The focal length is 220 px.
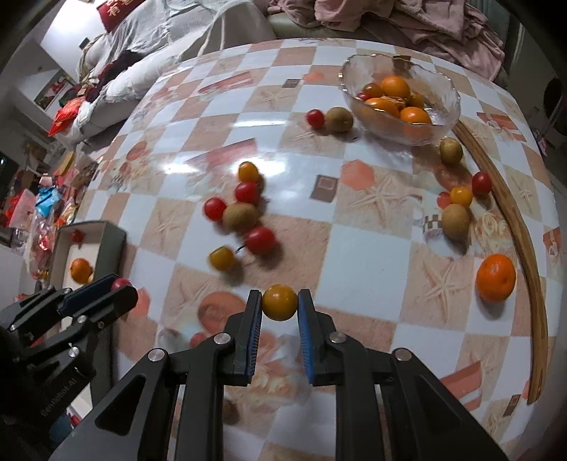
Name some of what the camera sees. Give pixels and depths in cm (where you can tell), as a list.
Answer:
- glass bowl [442, 116]
- brown fruit [241, 216]: 16.4 cm
- yellow tomato [279, 302]: 11.1 cm
- lone mandarin [495, 278]

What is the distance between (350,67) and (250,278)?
23.0 centimetres

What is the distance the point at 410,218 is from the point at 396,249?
3.0 centimetres

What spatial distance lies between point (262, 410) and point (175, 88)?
19.98 inches

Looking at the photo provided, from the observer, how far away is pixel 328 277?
155mm

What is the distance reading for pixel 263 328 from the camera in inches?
6.11

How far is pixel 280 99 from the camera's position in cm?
22.6

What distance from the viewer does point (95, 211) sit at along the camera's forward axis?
264mm

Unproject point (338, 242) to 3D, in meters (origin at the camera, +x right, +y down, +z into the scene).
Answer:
(0.046, 0.000, 0.161)

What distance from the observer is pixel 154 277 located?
0.634ft

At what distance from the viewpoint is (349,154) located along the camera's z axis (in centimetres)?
18.0

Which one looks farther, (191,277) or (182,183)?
(182,183)

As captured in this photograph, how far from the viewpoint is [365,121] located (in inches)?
6.30

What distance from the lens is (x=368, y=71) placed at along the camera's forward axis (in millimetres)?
173

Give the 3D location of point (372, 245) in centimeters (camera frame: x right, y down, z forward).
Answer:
(7.1, 0.2, 15.4)

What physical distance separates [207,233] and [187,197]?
0.05 m

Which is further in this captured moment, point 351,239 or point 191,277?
point 191,277
